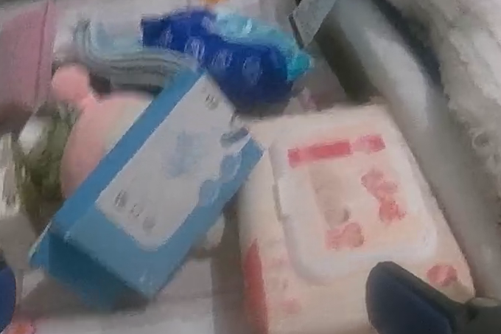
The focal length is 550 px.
(1) Suppose someone pokes the box at (130,224) so it slides right in the picture; does it go away from the centre or toward the centre of the frame?
Solution: toward the centre
(2) Could the gripper sweep through the whole right half of the photo and hit the pink plush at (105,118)?
Solution: no
